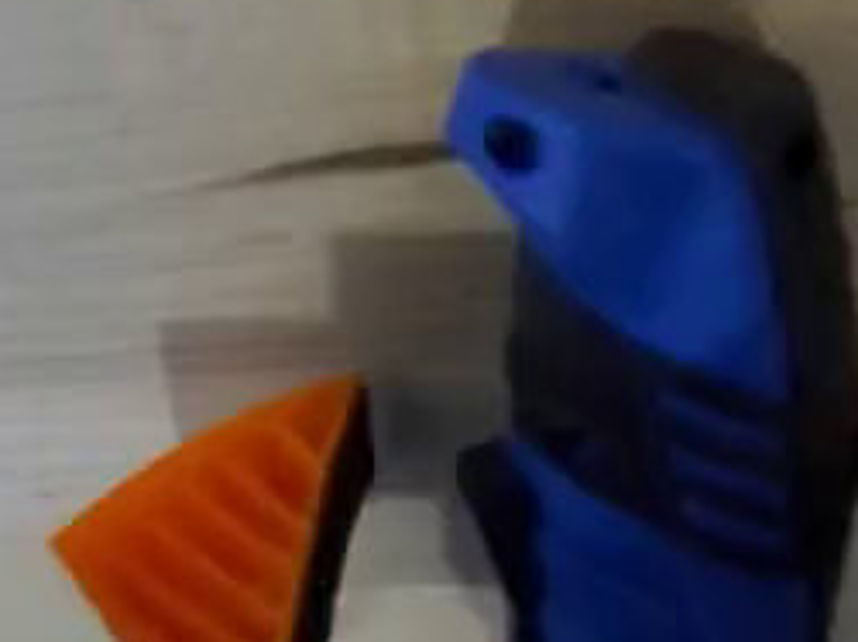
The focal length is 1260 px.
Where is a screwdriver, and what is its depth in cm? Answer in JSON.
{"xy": [650, 472], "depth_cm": 14.0}
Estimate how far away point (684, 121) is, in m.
0.15
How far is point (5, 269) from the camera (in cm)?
16.8
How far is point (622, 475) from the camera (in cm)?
14.1
